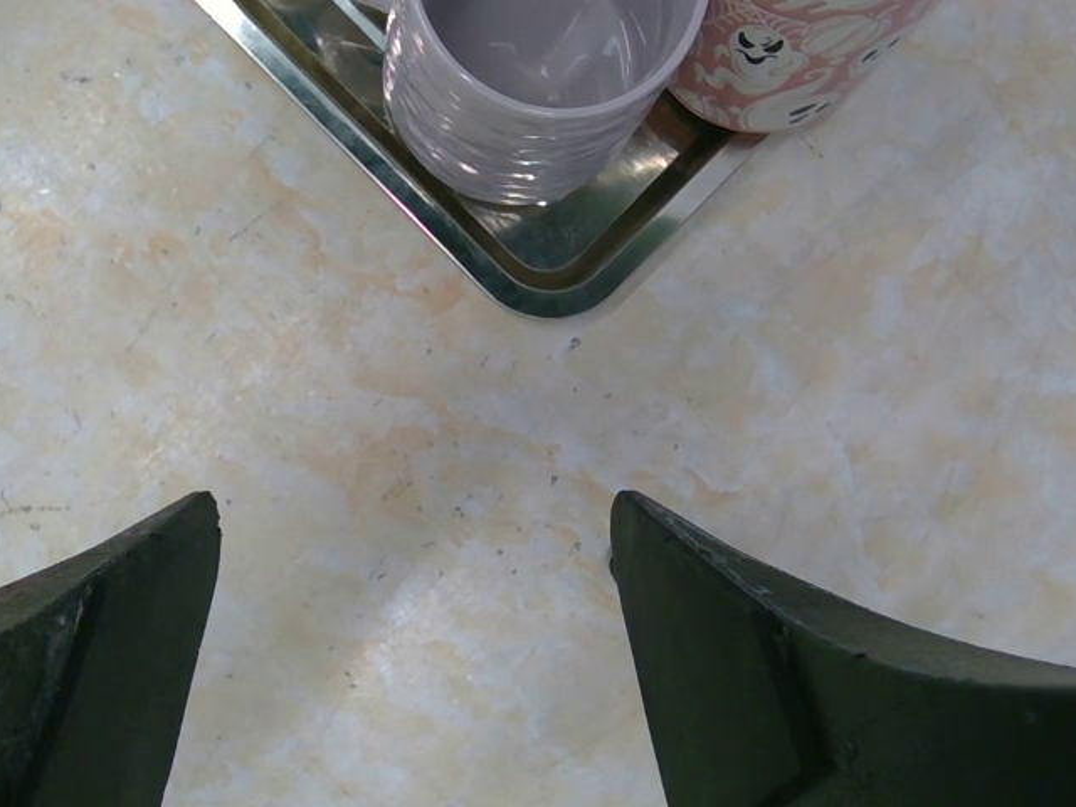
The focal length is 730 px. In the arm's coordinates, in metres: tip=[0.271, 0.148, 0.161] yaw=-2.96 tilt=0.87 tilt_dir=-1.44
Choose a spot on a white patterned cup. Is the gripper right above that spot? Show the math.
White patterned cup: at (525, 79)
Going straight down, the gripper lands at: (397, 457)
Offset right in the picture ≈ 0.049 m
Offset up in the picture ≈ 0.153 m
Picture right, in the arm's axes = (cos(yaw), sin(yaw)) = (cos(-2.96), sin(-2.96)) = (-0.984, -0.181)
Picture up, in the arm's axes = (-sin(yaw), cos(yaw)) = (0.181, -0.984)
Move = offset right × picture right + offset up × picture up = 0.049 × (-0.984, -0.181) + 0.153 × (0.181, -0.984) = (-0.021, -0.159) m
New position = tip + move = (0.271, 0.148) + (-0.021, -0.159) = (0.250, -0.011) m
Length of the move = √((-0.021)² + (-0.159)²) = 0.160 m
Lined up (within 0.02 m)? 0.160 ≥ 0.02, so no
